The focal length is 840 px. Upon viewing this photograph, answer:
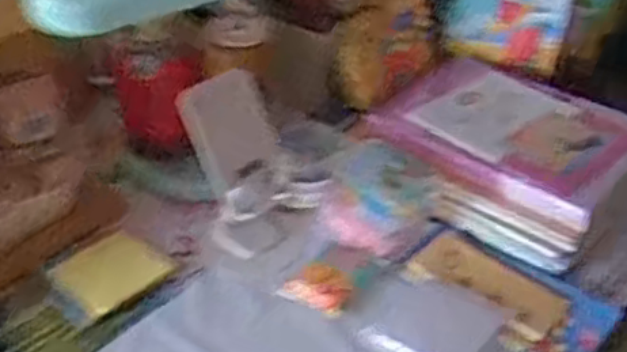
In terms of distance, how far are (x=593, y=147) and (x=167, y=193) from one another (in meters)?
0.41

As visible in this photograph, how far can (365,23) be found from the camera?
85.4 cm

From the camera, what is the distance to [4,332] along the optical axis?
2.169ft

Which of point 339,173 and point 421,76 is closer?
point 339,173

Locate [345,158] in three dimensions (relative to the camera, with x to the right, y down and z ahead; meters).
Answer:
(0.030, -0.016, 0.775)

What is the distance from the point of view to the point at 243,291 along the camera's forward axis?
2.271ft

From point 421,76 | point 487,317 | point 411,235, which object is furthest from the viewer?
point 421,76

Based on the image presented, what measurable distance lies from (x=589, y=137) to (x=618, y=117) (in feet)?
0.12

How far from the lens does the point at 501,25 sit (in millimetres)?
911

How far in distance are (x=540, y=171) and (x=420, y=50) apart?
0.23 m

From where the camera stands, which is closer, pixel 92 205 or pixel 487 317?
pixel 487 317

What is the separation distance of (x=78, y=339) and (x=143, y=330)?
64mm

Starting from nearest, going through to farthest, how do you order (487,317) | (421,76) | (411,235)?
1. (487,317)
2. (411,235)
3. (421,76)

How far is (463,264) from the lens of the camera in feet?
2.33

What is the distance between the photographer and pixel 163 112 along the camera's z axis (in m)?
0.77

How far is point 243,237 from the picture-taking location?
0.75 meters

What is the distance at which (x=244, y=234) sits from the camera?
75.1 centimetres

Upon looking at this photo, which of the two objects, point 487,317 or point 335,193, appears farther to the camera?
point 335,193

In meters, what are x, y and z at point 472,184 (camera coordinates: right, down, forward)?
(0.143, 0.007, 0.749)

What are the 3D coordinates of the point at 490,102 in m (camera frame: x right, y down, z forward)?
(0.177, -0.073, 0.838)

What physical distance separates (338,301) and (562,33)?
43.6 centimetres

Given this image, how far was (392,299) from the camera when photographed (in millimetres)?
681

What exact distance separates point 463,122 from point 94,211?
1.152 feet
